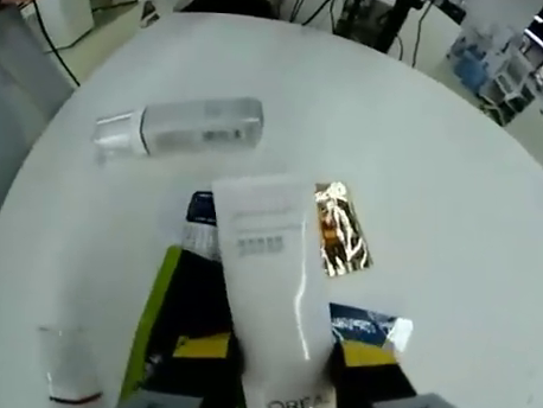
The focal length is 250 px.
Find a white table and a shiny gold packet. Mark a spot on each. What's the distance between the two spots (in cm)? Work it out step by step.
White table: at (470, 184), depth ≈ 22.0 cm
Shiny gold packet: at (337, 224), depth ≈ 16.2 cm
Gap across the image ≈ 17.6 cm
Depth gap = 22.0 - 16.2 = 5.8 cm
Straight-line distance = √(gap across the image² + depth gap²) = √(17.6² + 5.8²) = 18.5 cm
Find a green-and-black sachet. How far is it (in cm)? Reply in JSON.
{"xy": [176, 304], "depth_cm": 12.2}
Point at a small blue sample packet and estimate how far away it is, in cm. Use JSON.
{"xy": [369, 325], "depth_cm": 13.8}
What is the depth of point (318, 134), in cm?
19.2
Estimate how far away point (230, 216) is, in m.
0.112
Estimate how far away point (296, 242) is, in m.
0.105
